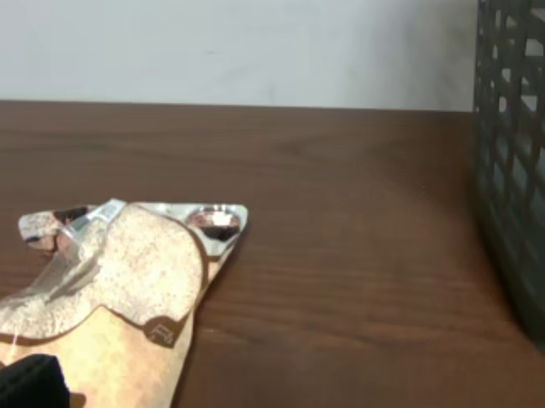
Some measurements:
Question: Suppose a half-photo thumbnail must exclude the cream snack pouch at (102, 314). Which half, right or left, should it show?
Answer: Right.

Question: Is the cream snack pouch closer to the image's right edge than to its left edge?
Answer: No.

